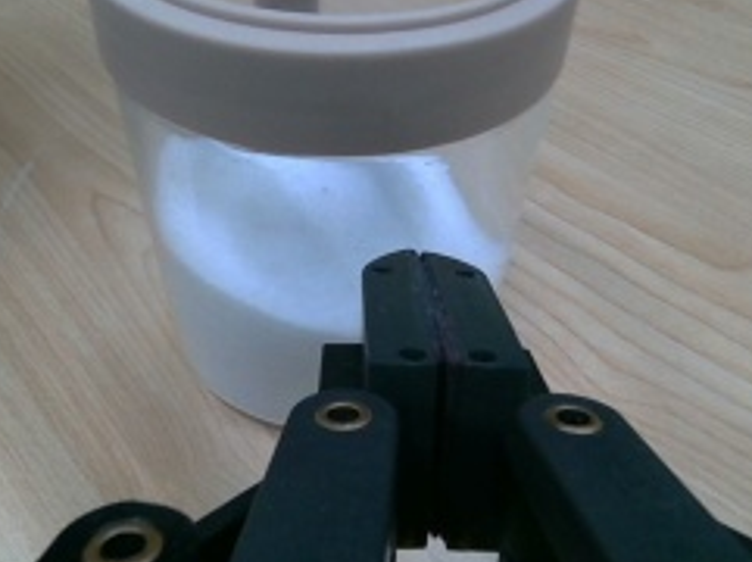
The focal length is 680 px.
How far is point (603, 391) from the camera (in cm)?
16.1
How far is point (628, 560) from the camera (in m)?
0.053
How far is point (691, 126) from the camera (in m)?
0.241
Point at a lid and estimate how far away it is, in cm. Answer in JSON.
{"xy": [285, 76], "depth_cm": 8.5}
